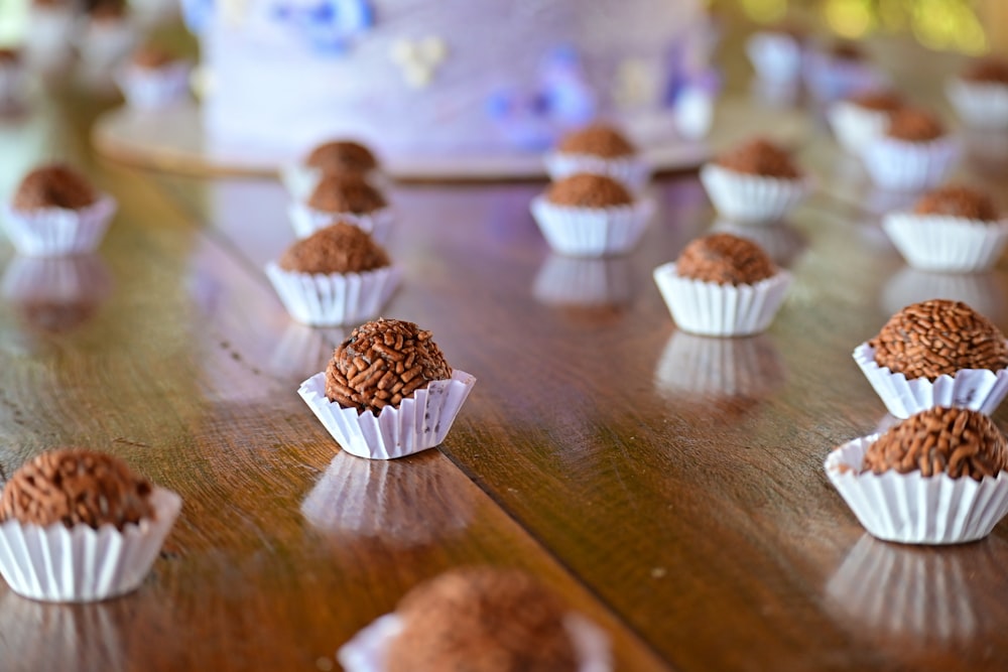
Q: how long the round wooden cake board in real life
Measure in cm. Round it. Say it as you would aloud.
A: Twenty-eight centimetres
Q: is the cocoa-dusted truffle at pixel <383, 365> over 6 centimetres wide
Answer yes or no.
A: No
